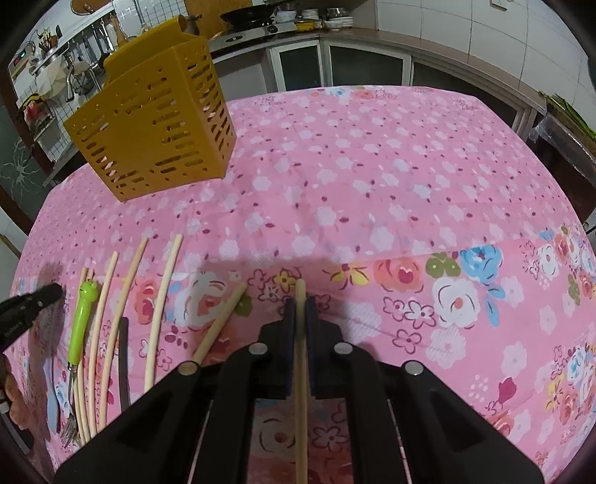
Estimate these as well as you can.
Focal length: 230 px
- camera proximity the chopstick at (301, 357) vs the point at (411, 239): The chopstick at (301, 357)
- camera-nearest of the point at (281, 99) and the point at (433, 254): The point at (433, 254)
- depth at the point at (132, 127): 141mm
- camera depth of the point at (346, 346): 77mm
